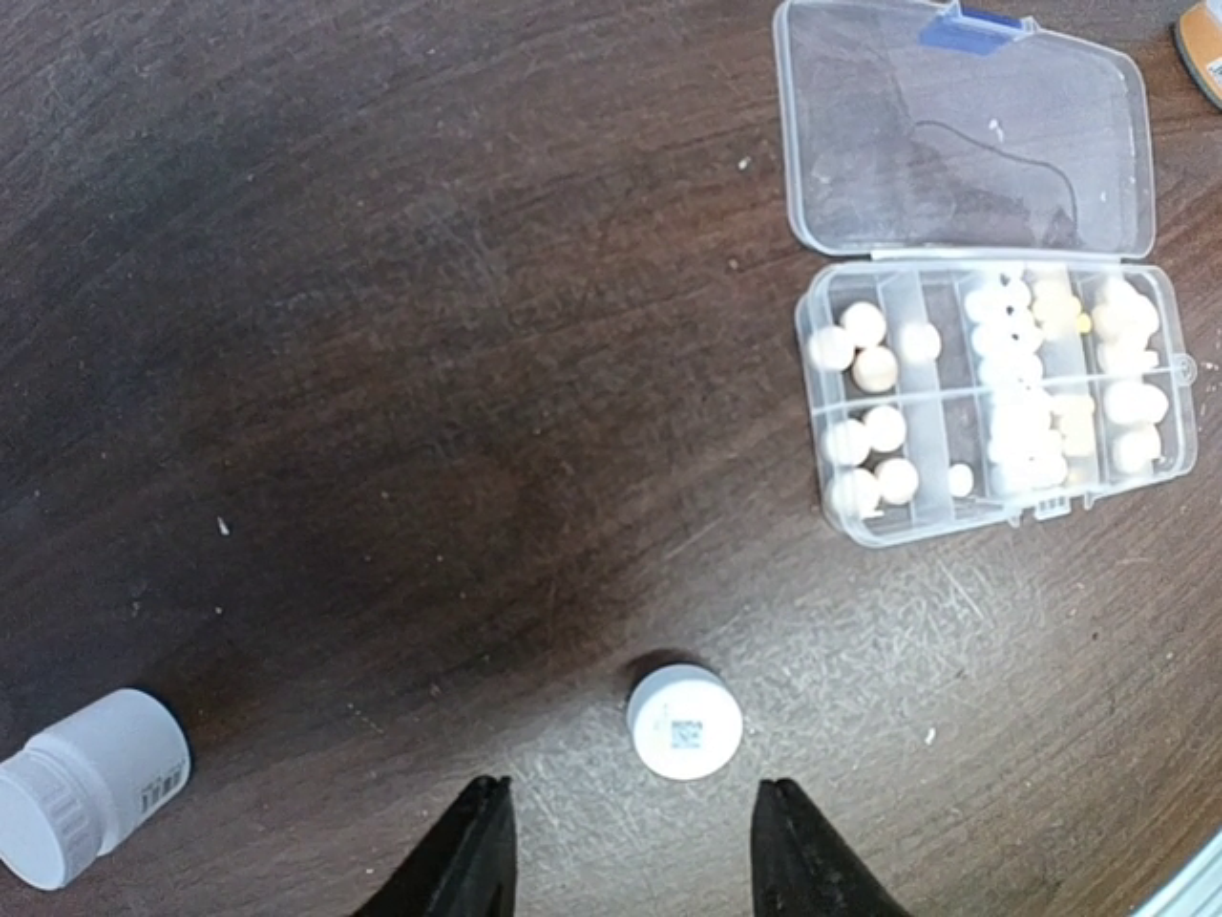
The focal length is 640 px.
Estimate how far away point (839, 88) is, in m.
0.15
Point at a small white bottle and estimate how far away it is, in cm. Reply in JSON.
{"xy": [111, 759], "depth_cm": 10.8}
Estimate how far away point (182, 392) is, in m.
0.14
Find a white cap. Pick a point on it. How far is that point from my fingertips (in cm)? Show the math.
Where the fingertips would meet: pixel (634, 811), depth ≈ 9.3 cm
White cap: pixel (684, 717), depth ≈ 13.8 cm
Forward = object depth − fingertip depth = 13.8 − 9.3 = 4.5 cm
Right of the fingertips ≈ 1.2 cm
Down from the fingertips ≈ 0.1 cm
Straight-line distance = √(forward² + right² + down²) = √(4.5² + 1.2² + 0.1²) = 4.7 cm
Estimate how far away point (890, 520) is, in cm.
15.2
